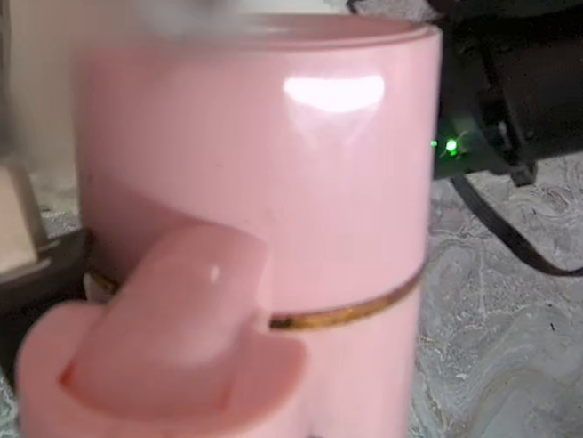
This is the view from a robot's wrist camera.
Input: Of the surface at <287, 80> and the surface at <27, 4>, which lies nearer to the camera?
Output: the surface at <287, 80>
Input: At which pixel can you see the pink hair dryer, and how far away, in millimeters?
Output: <252, 163>, 79 millimetres
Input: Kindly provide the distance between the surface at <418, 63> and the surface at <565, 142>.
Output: about 137 millimetres
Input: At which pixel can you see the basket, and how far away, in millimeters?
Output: basket not found
